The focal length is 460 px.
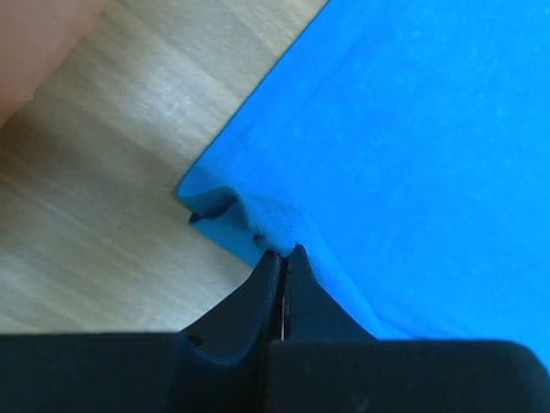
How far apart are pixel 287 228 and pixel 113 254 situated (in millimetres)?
76

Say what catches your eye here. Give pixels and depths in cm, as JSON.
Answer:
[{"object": "teal t-shirt", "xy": [490, 88], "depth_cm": 24.3}]

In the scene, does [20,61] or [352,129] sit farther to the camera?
[352,129]

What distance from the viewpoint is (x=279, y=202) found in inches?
8.54

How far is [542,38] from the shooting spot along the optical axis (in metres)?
0.248

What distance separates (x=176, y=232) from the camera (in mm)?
206

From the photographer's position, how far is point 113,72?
0.620ft

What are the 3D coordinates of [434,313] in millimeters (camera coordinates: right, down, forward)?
(89, 60, 252)

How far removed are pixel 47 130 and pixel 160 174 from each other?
46 millimetres

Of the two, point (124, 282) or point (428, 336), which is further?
point (428, 336)

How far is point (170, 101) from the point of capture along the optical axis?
19.7 centimetres

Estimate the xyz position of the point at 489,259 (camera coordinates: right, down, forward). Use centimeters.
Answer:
(12.5, 3.1, 25.9)

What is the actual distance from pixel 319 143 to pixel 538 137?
13.9cm

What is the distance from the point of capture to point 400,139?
0.231 metres

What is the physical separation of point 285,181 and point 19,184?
110mm

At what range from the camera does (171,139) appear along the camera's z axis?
199 mm

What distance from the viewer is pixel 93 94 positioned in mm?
188

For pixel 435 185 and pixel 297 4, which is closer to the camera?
pixel 297 4
